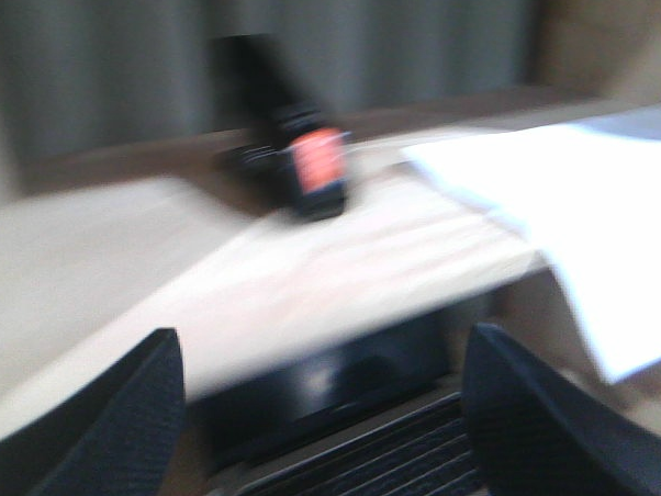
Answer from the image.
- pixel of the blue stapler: not in view
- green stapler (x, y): not found
